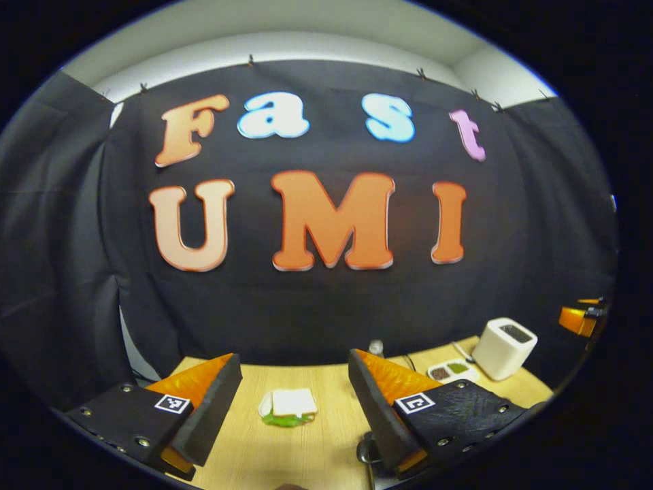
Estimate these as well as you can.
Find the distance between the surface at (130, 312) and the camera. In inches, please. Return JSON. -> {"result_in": 18.3}
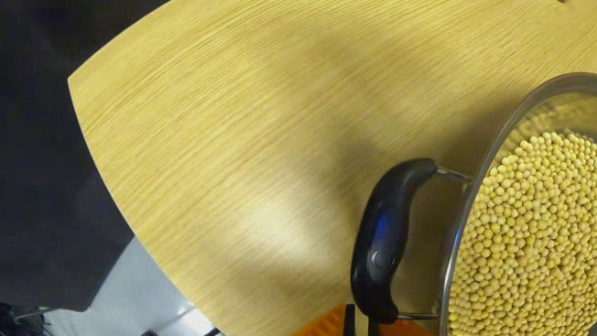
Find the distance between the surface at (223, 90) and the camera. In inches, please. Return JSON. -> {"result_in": 7.2}
